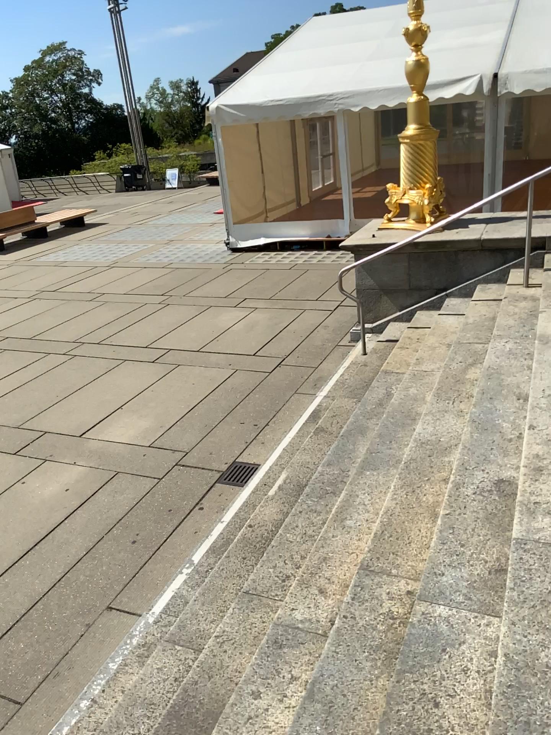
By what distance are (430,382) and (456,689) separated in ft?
8.84

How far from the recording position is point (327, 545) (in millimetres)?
2965

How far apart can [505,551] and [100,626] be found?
220cm

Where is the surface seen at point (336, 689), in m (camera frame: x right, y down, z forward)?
(0.20, 1.10, 2.03)

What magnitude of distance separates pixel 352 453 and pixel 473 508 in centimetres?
130

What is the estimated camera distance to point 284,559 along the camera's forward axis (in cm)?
305

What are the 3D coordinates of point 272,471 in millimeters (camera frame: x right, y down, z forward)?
(-11, 781, 4270)

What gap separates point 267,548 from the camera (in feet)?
10.7

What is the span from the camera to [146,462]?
4996 millimetres

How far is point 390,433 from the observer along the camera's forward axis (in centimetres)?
384

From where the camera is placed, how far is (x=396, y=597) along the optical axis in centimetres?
237

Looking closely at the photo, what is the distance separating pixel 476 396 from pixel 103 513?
2676mm

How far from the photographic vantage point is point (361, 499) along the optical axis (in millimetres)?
3229

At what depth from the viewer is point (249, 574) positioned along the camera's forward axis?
307 centimetres

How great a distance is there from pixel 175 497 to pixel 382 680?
8.62ft

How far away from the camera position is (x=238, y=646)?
256cm

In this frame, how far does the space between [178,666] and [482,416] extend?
6.64 ft

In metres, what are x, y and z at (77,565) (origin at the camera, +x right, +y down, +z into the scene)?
(-1.24, 1.30, 3.83)
